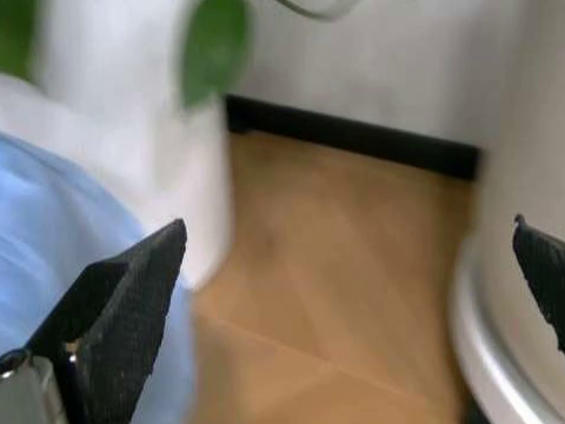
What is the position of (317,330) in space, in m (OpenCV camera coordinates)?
(0.055, 0.139, 0.594)

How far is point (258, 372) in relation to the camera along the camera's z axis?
0.558 metres

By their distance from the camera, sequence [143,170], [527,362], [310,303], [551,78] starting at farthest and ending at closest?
[310,303] > [143,170] > [527,362] > [551,78]

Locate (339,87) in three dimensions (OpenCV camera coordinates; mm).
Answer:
(130, -210, 861)

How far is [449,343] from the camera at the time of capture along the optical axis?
56.1 cm

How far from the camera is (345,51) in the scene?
0.819 meters

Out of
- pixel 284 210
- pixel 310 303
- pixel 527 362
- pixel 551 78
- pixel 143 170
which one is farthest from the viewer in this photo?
pixel 284 210

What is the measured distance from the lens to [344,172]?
2.739 feet

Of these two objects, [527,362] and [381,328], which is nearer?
[527,362]

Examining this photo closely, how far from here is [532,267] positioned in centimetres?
10.4

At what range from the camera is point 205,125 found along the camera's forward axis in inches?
21.90

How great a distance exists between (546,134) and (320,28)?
1.929 feet

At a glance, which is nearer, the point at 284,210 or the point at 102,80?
the point at 102,80

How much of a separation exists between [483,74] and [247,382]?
0.601 meters

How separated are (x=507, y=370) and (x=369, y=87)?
1.788 ft

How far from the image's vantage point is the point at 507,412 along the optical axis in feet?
1.314

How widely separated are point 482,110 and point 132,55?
0.639 m

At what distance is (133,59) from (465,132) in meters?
0.639

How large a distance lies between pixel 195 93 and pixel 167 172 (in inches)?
8.34

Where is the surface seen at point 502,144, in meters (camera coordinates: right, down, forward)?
(0.232, -0.054, 0.387)

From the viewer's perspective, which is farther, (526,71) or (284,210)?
(284,210)

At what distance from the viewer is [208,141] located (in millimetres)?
574

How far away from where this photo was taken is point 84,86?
436 mm
